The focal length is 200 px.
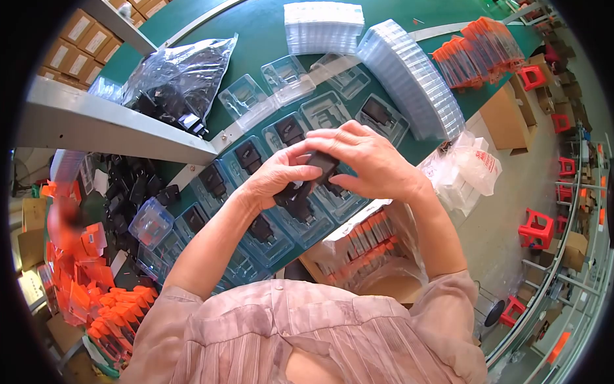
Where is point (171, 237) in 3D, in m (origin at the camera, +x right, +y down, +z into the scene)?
(-0.348, 0.111, 0.419)

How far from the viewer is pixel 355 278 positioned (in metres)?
0.865

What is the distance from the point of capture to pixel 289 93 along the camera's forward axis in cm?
42.3

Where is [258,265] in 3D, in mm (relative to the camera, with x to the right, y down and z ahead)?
(-114, 169, 435)

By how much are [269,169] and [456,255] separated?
30.7 centimetres

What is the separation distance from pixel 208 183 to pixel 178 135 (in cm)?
15.6

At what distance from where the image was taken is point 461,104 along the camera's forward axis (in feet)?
1.780

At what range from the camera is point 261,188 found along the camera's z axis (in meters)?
0.279

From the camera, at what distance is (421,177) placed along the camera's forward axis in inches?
8.86

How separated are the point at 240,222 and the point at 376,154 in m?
0.213

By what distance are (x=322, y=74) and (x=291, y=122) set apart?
0.146 meters

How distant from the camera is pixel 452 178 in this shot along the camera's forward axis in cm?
110.7

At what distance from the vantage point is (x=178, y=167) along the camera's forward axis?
0.467 m

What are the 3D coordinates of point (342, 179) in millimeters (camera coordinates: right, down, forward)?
(48, -17, 272)

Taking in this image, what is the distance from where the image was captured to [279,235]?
432 mm

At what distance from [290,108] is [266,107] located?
0.180 ft

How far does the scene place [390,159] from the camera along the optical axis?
22.4cm

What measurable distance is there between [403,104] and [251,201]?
408mm
